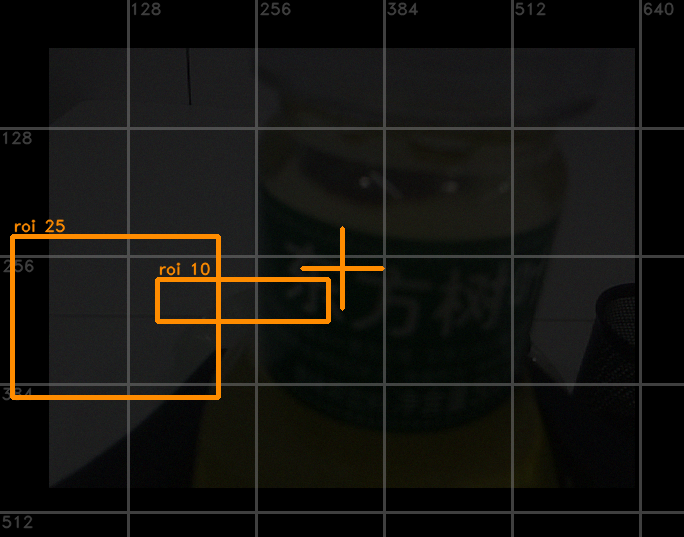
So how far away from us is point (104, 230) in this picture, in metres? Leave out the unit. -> 0.554
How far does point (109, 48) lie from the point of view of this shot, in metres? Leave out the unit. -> 0.874
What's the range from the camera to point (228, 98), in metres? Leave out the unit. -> 0.925
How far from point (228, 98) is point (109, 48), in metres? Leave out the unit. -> 0.187
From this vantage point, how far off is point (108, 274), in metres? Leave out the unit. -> 0.487
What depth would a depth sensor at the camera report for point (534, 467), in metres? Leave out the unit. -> 0.088
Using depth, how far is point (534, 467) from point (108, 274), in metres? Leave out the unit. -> 0.459
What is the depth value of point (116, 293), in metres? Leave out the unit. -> 0.463
